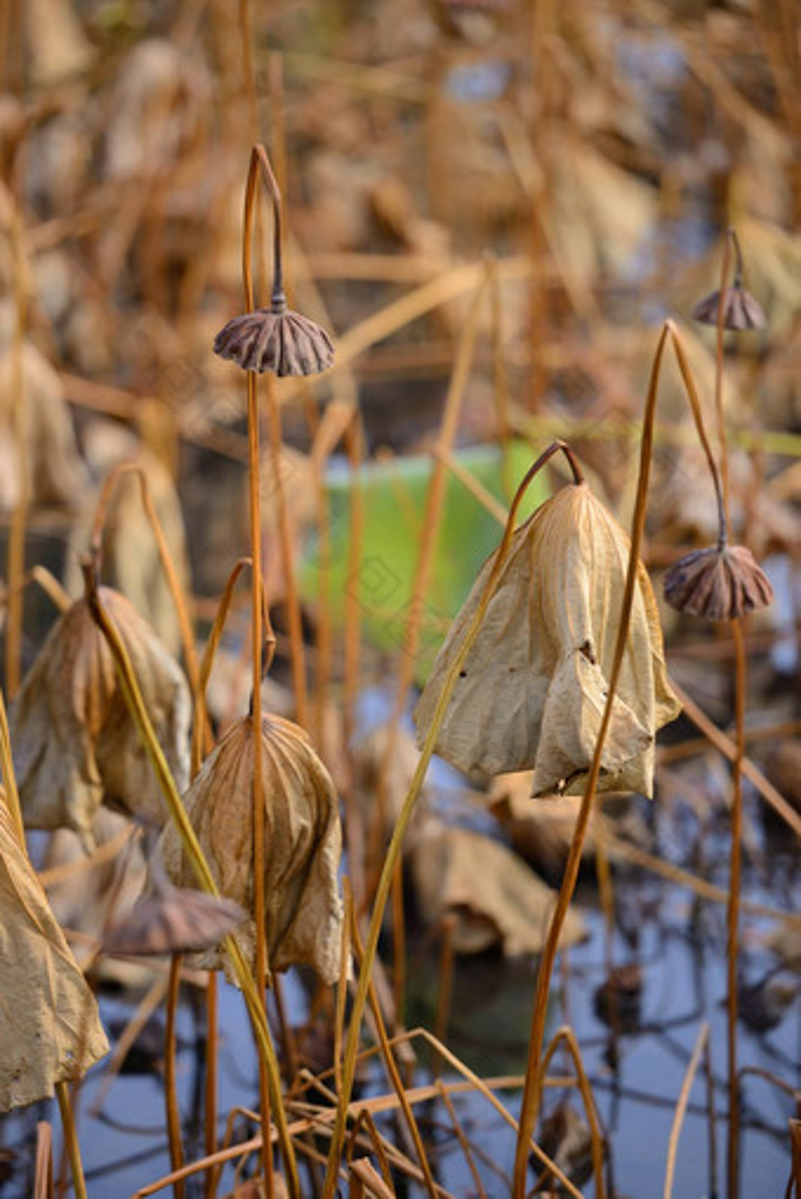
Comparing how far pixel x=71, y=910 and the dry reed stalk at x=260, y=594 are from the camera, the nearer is the dry reed stalk at x=260, y=594.
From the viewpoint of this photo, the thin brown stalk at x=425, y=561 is 8.6 feet away.
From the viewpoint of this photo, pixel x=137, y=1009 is 9.8 feet away.
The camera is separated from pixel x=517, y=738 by 6.2 feet.
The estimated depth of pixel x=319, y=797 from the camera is 6.4 feet.
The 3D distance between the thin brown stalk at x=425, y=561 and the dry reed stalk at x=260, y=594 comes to 2.3 feet.
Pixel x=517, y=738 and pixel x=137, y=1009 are 4.1 feet apart.
